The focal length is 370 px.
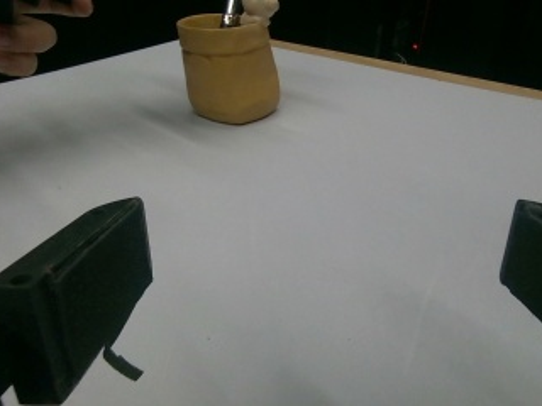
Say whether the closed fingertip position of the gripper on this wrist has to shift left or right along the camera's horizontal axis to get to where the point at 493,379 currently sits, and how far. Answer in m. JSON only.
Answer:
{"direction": "right", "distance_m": 0.066}

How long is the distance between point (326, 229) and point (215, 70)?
169mm

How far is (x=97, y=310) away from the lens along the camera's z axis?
7.0 cm

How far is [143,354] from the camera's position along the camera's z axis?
0.152 meters

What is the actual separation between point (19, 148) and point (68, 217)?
12.6cm

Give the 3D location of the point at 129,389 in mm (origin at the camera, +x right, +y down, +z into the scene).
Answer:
(-52, 70, 140)

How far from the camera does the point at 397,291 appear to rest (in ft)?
0.545

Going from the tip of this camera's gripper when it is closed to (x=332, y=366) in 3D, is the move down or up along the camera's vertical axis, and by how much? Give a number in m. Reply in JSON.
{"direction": "down", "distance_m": 0.057}

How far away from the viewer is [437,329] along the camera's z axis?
14.9 cm

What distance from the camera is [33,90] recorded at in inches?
16.64

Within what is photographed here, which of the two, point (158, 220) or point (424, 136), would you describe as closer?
point (158, 220)

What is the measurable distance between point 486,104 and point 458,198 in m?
0.171

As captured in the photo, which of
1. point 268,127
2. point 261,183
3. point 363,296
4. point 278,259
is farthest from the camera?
point 268,127

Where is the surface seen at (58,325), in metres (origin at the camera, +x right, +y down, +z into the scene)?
(-0.033, 0.019, 0.060)

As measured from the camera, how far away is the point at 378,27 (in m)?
1.574

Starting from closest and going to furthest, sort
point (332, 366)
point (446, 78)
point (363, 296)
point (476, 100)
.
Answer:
point (332, 366) < point (363, 296) < point (476, 100) < point (446, 78)

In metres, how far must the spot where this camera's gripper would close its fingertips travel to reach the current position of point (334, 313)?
0.065

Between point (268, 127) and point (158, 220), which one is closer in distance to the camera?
point (158, 220)

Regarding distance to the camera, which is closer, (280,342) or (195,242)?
(280,342)

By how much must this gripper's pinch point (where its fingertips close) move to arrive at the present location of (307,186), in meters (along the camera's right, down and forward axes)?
(0.008, -0.017, 0.130)

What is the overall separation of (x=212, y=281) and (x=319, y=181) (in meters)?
0.103

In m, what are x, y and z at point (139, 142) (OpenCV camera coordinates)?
(-0.106, -0.049, 0.307)

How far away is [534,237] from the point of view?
0.075 metres

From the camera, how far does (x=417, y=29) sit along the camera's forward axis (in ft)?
5.889

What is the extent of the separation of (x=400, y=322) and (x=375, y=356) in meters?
0.020

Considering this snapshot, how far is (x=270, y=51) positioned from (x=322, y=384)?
0.269m

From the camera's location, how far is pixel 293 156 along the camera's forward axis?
0.898ft
